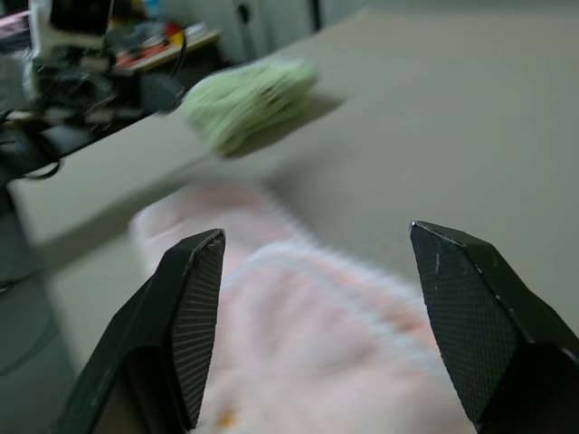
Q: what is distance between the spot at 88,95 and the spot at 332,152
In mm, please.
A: Around 236 millimeters, point to point.
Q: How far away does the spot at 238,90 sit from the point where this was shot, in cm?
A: 44.3 centimeters, roughly.
